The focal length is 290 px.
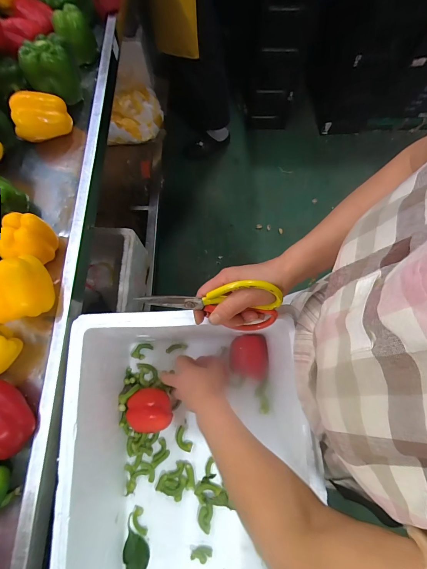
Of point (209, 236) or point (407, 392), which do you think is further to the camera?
point (209, 236)

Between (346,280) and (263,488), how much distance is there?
0.779ft

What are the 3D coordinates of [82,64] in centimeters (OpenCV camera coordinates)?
(-26.6, -44.5, 57.8)

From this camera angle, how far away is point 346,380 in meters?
0.199

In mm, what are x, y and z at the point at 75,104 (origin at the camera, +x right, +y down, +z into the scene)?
(-272, -354, 563)

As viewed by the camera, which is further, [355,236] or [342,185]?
[342,185]

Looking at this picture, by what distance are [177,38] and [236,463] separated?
119.0cm

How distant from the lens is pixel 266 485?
309 millimetres

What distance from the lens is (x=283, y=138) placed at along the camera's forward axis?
1452 mm

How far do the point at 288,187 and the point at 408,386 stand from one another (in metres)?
1.366

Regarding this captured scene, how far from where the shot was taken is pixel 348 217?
0.362 m

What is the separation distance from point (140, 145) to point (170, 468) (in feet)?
3.673

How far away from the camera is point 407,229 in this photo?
19.3 cm

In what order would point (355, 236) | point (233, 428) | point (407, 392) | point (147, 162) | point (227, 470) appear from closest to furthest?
point (407, 392) < point (355, 236) < point (227, 470) < point (233, 428) < point (147, 162)

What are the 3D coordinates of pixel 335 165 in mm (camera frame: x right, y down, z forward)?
(592, -576, 1386)

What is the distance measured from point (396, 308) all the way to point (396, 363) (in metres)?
0.038

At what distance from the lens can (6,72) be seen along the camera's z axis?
494 millimetres

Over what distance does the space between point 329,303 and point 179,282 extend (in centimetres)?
96.5

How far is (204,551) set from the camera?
530mm

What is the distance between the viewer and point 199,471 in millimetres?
568

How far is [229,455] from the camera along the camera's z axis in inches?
13.93

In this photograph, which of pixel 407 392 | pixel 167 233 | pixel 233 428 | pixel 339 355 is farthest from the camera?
pixel 167 233

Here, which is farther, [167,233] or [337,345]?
[167,233]
